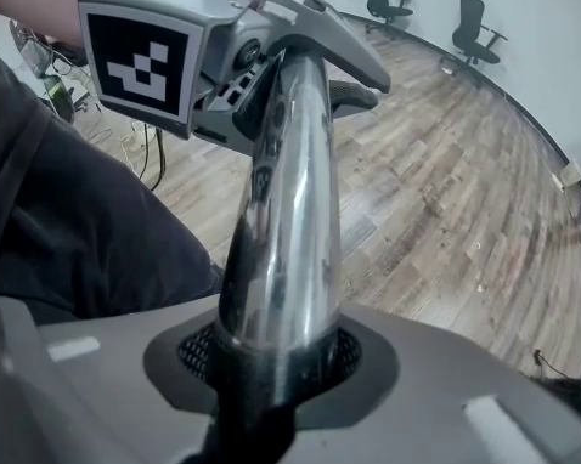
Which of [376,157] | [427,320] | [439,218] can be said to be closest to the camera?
[427,320]

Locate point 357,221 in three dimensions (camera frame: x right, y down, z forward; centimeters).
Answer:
(31.6, -4.4, 84.1)

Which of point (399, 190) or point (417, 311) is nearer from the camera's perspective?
point (417, 311)

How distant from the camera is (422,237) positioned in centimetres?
80.3

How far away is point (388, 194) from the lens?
0.875 meters

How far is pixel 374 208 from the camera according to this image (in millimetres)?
857

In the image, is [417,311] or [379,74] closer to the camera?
[379,74]

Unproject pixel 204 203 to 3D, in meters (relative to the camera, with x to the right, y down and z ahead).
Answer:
(-0.451, -0.143, 0.899)

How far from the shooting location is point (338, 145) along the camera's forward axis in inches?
38.57

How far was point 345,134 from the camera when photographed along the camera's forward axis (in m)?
1.007

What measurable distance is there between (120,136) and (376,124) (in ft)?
6.903

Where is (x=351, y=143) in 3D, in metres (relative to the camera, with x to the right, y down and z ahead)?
(0.369, -0.509, 0.982)

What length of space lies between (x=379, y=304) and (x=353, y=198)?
1.627 ft

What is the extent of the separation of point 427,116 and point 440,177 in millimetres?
595

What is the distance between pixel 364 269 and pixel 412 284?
0.241 metres

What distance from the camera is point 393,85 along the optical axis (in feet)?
3.862

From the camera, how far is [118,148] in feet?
3.549

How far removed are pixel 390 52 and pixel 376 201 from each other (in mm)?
2131

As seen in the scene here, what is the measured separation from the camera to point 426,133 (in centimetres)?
100.1

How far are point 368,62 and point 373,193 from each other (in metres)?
0.873

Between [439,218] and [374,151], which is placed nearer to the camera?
[439,218]

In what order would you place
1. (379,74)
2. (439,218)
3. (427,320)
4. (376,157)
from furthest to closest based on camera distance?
1. (376,157)
2. (439,218)
3. (427,320)
4. (379,74)

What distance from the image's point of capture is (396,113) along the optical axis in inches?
41.79
